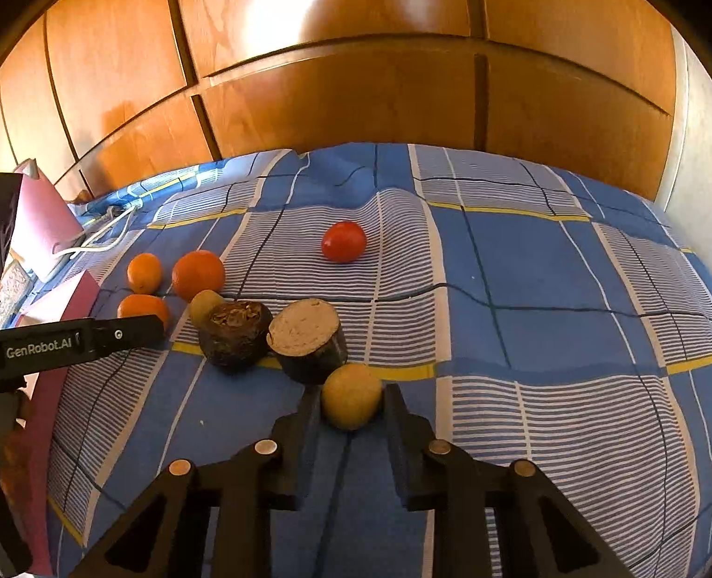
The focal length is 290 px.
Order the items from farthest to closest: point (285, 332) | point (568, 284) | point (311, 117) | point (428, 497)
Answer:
point (311, 117) > point (568, 284) > point (285, 332) > point (428, 497)

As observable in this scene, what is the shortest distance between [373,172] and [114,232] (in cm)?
40.1

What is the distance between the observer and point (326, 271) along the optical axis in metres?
0.191

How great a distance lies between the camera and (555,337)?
0.432ft

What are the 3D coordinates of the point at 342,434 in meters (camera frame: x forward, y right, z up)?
(0.112, -0.005, -0.062)

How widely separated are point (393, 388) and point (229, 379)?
0.089 metres

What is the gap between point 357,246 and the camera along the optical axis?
0.186m

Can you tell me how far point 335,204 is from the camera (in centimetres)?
24.9

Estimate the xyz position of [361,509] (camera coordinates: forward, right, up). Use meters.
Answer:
(0.086, 0.002, -0.084)

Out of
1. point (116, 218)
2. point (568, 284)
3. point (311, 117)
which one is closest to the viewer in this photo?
point (568, 284)

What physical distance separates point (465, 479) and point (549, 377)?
0.089m

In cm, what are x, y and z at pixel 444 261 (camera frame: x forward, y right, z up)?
(16.1, 5.1, 1.6)

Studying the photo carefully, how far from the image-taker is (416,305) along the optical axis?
0.151 m

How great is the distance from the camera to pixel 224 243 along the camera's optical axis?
9.37 inches

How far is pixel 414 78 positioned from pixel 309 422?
1.236 feet

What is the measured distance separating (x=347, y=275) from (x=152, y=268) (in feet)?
0.541

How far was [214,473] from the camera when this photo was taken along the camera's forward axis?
2.43 inches

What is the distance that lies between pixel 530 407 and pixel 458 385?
3.8cm

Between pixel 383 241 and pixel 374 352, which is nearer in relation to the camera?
pixel 374 352

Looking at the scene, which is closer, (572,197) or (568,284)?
(568,284)

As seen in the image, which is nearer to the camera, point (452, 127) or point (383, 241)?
point (383, 241)

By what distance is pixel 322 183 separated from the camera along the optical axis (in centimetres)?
27.4

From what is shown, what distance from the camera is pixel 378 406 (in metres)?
0.111
